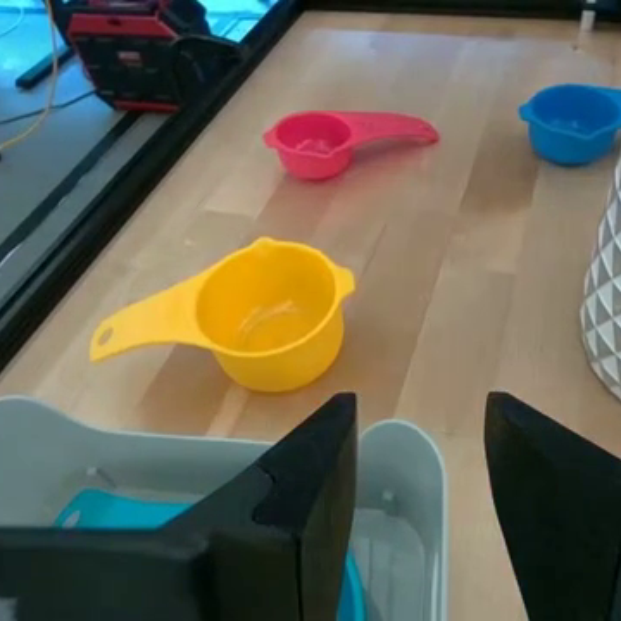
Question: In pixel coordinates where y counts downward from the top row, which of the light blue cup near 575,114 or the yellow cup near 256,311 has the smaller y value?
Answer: The light blue cup.

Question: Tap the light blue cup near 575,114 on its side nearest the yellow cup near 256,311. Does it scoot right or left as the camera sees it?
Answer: Right.

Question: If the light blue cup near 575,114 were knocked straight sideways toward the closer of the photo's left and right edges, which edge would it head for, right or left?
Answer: Right.

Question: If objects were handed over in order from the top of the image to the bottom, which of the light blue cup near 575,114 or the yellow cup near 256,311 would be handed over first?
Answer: The light blue cup.

